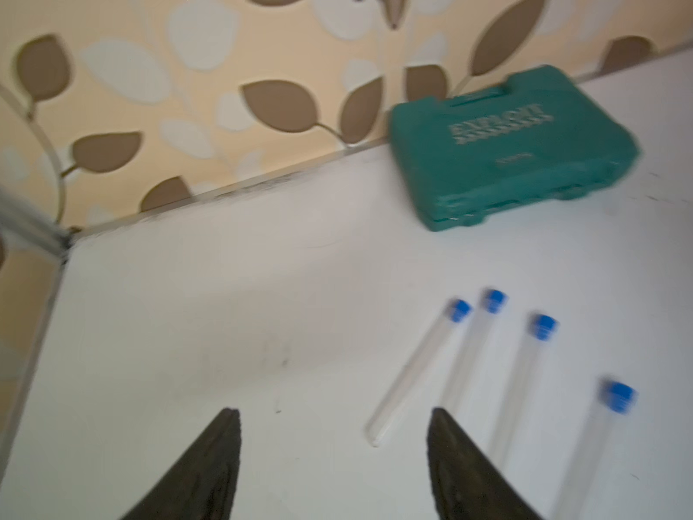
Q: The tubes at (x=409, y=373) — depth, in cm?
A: 29.3
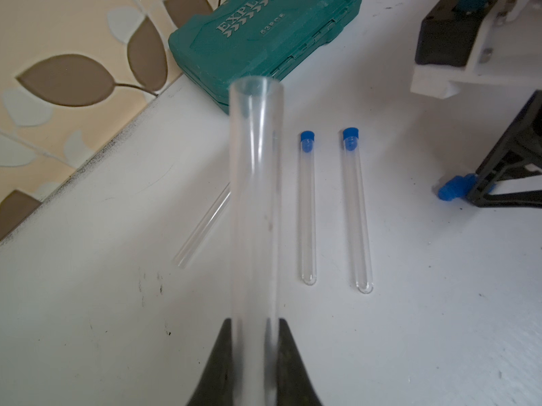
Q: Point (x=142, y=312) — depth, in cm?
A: 24.3
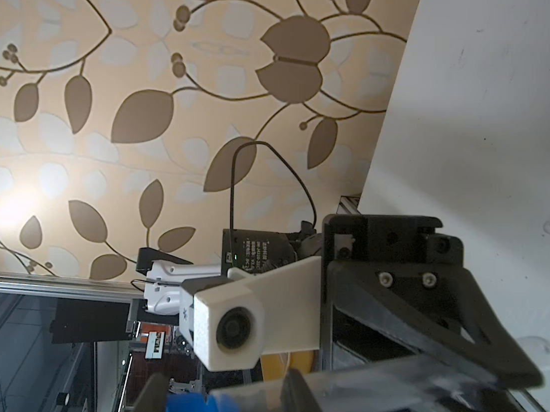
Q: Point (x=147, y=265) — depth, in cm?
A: 43.2
